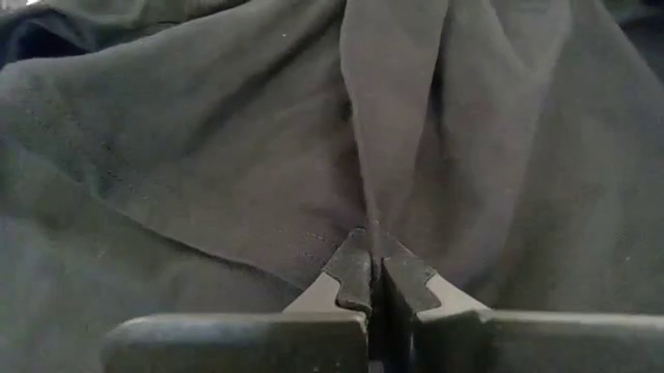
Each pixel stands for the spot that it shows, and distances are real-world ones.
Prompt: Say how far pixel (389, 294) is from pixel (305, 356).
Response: ~44 millimetres.

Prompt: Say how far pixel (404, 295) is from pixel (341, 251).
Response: ~25 millimetres.

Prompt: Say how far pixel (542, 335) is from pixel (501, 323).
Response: ~4 millimetres.

